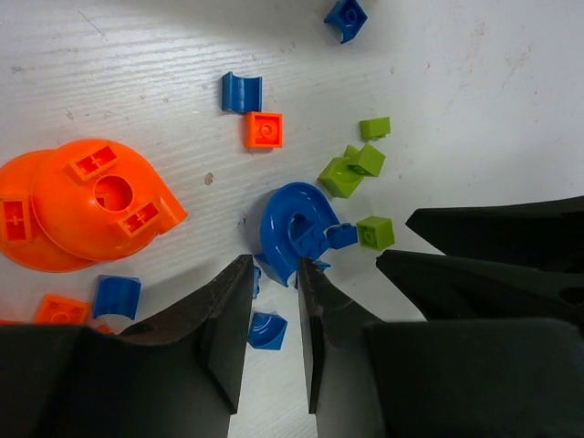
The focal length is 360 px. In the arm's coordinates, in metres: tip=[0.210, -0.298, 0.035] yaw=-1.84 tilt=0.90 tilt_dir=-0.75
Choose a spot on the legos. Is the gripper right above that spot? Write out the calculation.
Legos: pixel (294, 226)
Spot straight below the gripper: (262, 255)
Gap right in the picture ≈ 0.021 m
Gap up in the picture ≈ 0.011 m
Picture right, in the arm's axes = (cos(yaw), sin(yaw)) = (cos(-1.84), sin(-1.84)) = (-0.266, -0.964)
Picture up, in the arm's axes = (-sin(yaw), cos(yaw)) = (0.964, -0.266)
Move = gap right * picture right + gap up * picture up = 0.021 * (-0.266, -0.964) + 0.011 * (0.964, -0.266) = (0.005, -0.023) m
New position = tip + move = (0.210, -0.298) + (0.005, -0.023) = (0.215, -0.321) m
Length of the move = sqrt(0.005^2 + (-0.023)^2) = 0.024 m
Lined up (within 0.02 m)? 0.024 >= 0.02, so no
